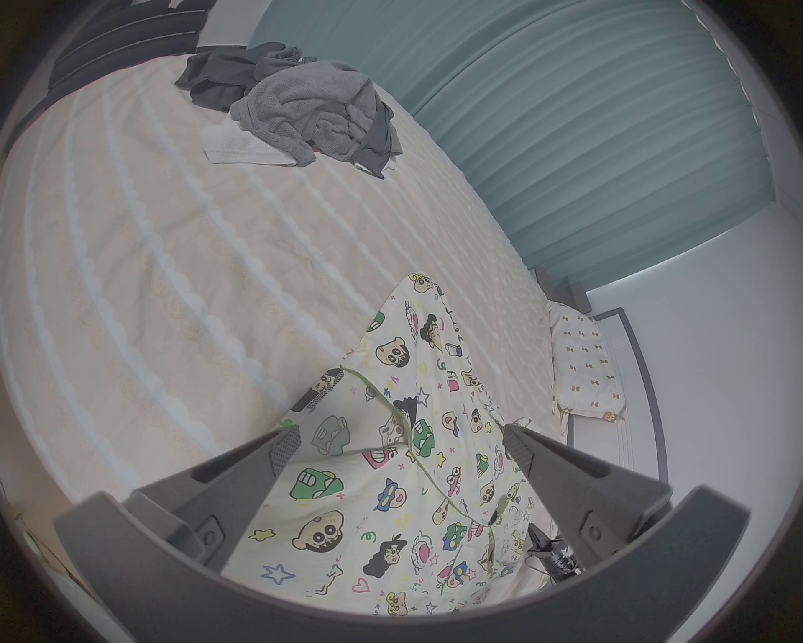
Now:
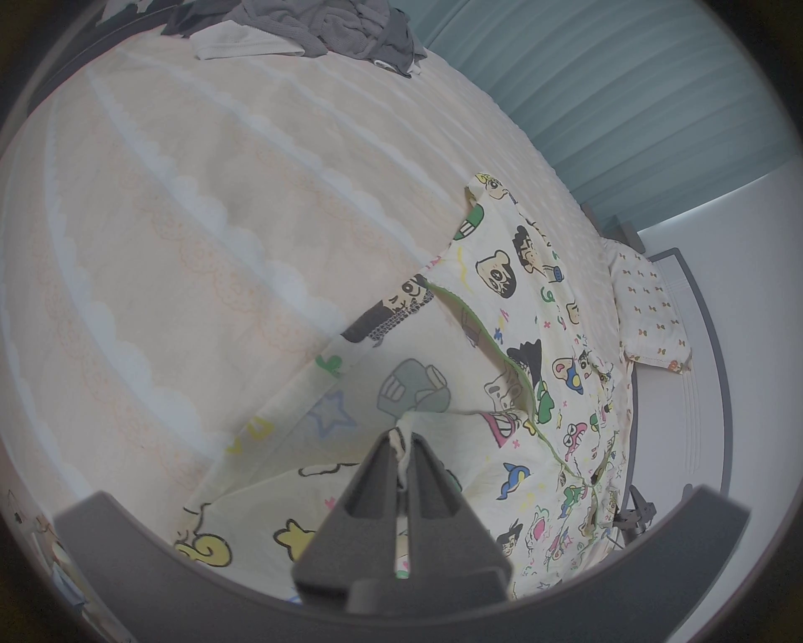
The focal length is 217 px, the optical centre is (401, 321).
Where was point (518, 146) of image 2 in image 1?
[473, 229]
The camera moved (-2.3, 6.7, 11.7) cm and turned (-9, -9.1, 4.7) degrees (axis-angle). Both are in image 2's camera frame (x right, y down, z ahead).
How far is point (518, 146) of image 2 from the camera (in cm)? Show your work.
Same point in image 1: (473, 229)
Lens distortion: too large to triangulate
Depth ≈ 47.1 cm
